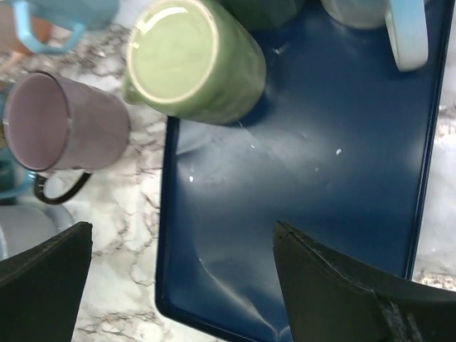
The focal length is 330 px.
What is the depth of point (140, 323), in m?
0.36
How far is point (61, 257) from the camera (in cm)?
11.5
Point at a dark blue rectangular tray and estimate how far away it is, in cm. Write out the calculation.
Pixel: (327, 158)
Edge pixels: (166, 143), (425, 182)
Size in the image = sqrt((425 - 166)^2 + (182 - 143)^2) = 262 px
Physical size ≈ 21.6 cm
Depth = focal length * physical size / size in the image = 330 * 21.6 / 262 = 27.2 cm
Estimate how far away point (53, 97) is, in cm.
31.8
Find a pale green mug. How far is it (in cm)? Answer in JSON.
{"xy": [196, 69], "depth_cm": 21.0}
